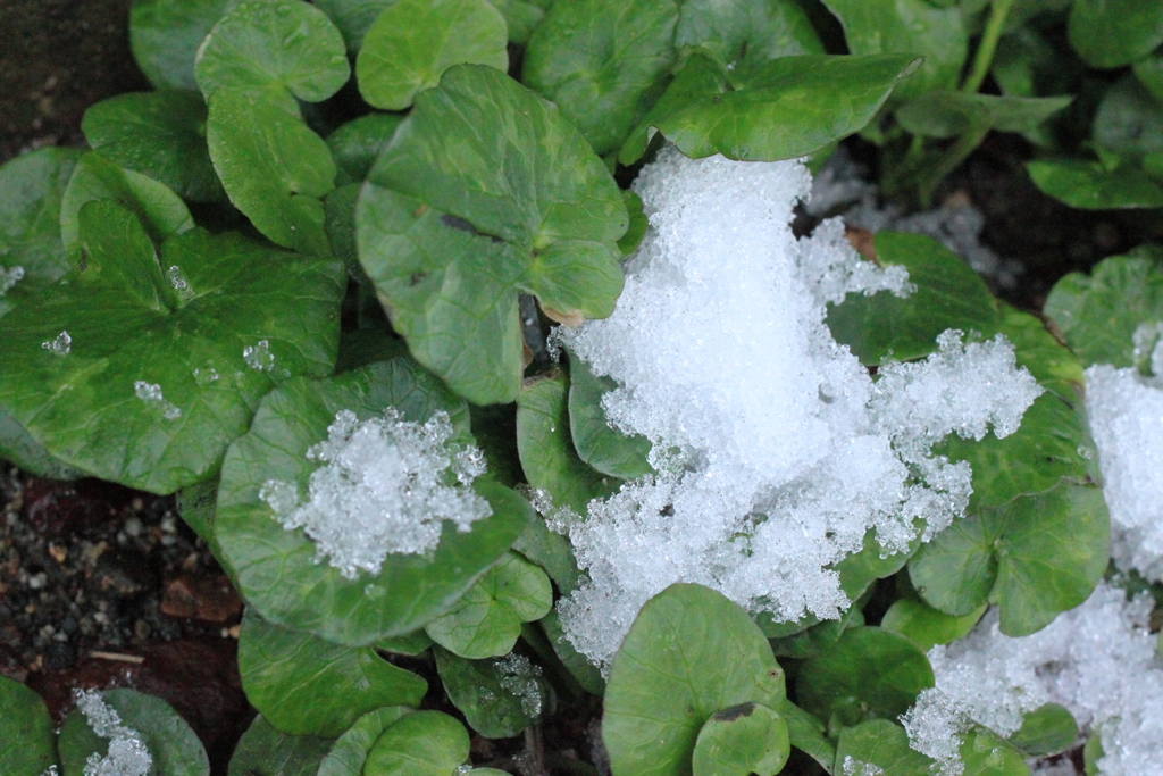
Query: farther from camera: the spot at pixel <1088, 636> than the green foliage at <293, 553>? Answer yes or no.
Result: Yes
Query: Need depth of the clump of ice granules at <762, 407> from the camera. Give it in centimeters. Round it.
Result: 19cm from the camera.
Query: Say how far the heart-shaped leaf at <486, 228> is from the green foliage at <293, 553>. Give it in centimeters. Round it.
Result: I'd say 5cm.
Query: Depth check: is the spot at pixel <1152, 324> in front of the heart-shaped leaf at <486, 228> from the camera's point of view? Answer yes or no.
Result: No
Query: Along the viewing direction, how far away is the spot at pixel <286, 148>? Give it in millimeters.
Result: I'd estimate 183mm.
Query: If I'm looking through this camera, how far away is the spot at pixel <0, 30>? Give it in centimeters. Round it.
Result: Depth: 21cm.
